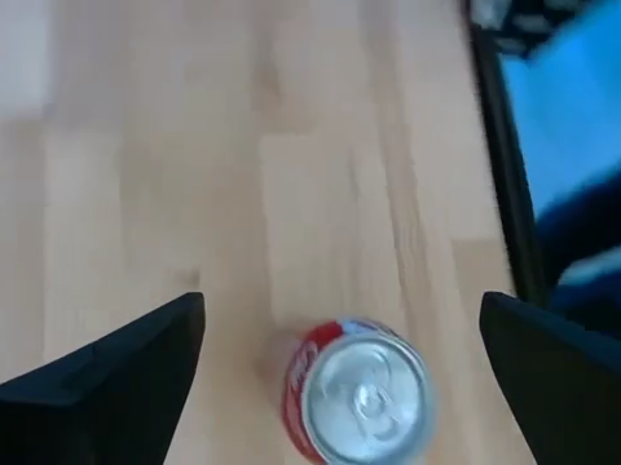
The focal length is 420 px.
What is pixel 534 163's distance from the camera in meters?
0.35

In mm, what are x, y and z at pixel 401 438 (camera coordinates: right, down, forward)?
(36, 81, 165)

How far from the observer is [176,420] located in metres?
0.09

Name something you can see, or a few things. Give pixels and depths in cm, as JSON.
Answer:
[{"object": "can", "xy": [365, 398], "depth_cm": 16.4}]

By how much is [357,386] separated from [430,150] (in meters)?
0.22

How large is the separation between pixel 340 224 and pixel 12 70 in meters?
0.25

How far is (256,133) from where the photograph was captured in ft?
1.00

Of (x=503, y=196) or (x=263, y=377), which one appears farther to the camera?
(x=503, y=196)

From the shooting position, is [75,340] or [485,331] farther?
[75,340]

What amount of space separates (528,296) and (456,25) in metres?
0.23

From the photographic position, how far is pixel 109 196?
272mm

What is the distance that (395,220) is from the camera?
1.025 feet

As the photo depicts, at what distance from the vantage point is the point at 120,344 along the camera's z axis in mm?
74

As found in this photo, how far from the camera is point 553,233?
0.33 meters

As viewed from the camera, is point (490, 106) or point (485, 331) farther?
point (490, 106)

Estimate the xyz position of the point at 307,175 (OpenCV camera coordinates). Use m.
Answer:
(-0.003, -0.042, 0.305)

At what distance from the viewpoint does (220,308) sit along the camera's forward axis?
273 mm

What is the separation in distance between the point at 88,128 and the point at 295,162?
0.14m
